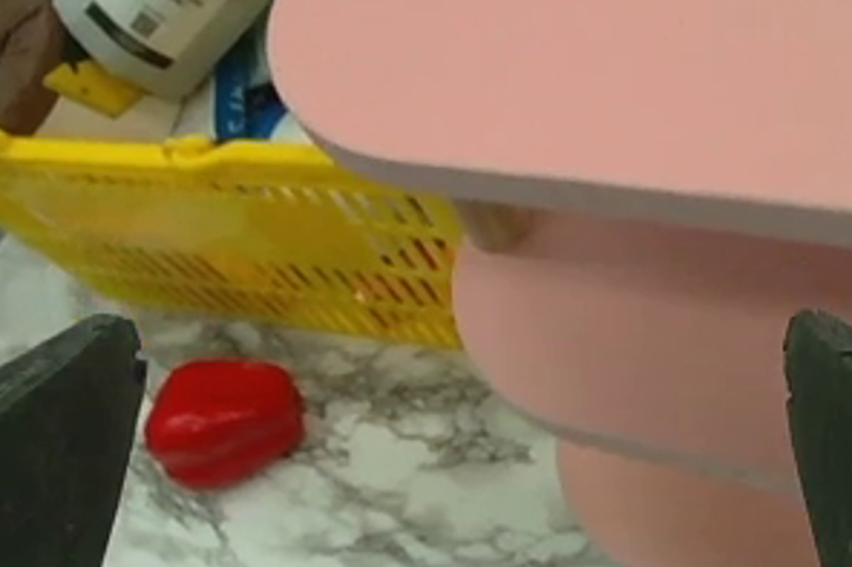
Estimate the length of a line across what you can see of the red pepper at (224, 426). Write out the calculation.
Actual size ≈ 7.7 cm
Edge pixels: (224, 361), (224, 484)
Size in the image = 484 - 361 = 123 px
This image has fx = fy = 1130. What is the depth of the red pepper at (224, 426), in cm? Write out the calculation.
Depth = focal length · actual size / size in the image = 1130 · 7.7 / 123 = 70.7 cm
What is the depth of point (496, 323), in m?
0.49
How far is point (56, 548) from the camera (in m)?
0.12
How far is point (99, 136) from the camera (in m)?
0.72
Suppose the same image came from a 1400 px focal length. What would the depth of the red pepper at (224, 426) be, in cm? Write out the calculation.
Depth = focal length · actual size / size in the image = 1400 · 7.7 / 123 = 87.6 cm
